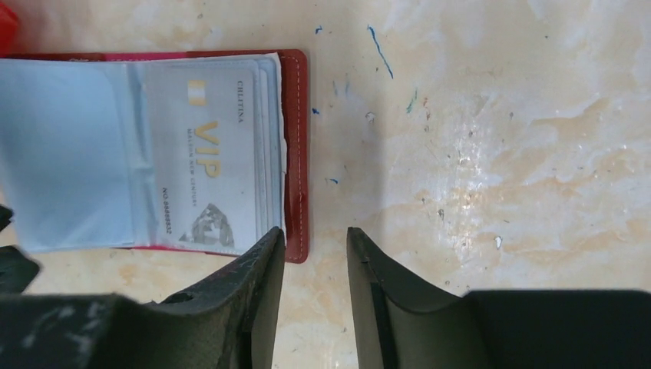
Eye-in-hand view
camera depth of point (579,96) = 5.4 inches.
point-to-point distance the pale credit card at pixel (203,165)–point (418,243) = 4.4 inches.
the pale credit card at pixel (203,165) distance to camera = 6.3 inches.
the open card holder at pixel (296,138) camera range = 6.2 inches.
true distance the open card holder at pixel (296,138) to point (457,154) = 2.9 inches.
camera depth of point (157,183) = 6.6 inches.
estimated 3D distance, point (497,190) to point (210,154) = 5.3 inches.
